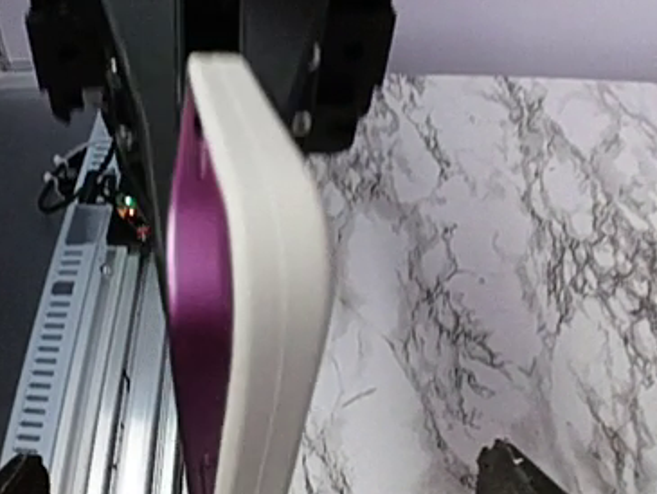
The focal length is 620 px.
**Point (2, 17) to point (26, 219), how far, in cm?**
30.8 centimetres

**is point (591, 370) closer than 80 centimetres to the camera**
yes

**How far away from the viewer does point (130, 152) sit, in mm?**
157 millimetres

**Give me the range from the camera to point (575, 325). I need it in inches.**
19.3 inches

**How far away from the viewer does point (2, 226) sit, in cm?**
52.4 centimetres

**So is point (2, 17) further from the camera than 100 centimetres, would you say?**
no

